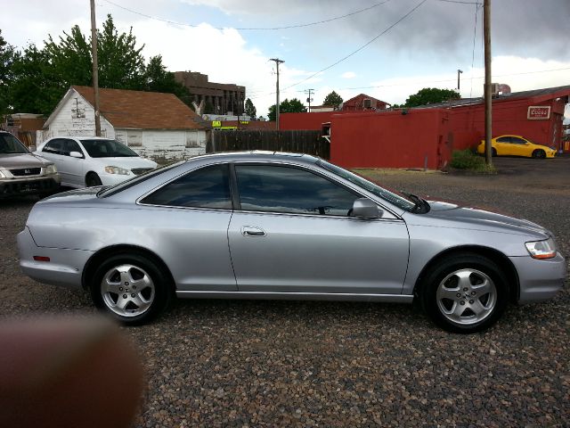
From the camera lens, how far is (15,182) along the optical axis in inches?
357

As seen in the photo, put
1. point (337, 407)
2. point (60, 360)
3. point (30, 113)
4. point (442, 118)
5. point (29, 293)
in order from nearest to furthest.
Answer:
point (337, 407) < point (60, 360) < point (29, 293) < point (442, 118) < point (30, 113)

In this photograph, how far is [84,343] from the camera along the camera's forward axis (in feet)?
11.5

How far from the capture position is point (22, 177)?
9203 mm

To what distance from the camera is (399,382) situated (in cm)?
295

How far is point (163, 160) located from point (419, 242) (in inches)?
1048

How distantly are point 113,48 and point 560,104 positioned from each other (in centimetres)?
3586

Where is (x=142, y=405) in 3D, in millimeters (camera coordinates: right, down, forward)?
(-872, 1166, 2719)

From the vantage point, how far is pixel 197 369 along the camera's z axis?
3.12m

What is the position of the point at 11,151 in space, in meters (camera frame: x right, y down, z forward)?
(-6.14, -1.41, 9.99)

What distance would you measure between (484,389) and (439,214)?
1.41m

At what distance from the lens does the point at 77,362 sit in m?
3.16

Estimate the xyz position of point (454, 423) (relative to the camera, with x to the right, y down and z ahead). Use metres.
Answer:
(0.96, 1.19, 2.53)

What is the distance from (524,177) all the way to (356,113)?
7.83 m

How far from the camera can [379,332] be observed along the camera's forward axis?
145 inches

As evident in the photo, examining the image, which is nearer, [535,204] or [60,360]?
[60,360]

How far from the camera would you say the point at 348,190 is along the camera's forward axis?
3656 mm

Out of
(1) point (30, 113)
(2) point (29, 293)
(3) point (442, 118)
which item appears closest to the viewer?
(2) point (29, 293)

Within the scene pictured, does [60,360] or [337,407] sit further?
[60,360]

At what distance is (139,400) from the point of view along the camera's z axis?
2.76 m

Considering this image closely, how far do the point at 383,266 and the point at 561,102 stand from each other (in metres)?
33.5

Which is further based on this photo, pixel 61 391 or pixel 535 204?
pixel 535 204

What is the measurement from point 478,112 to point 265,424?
30.5m
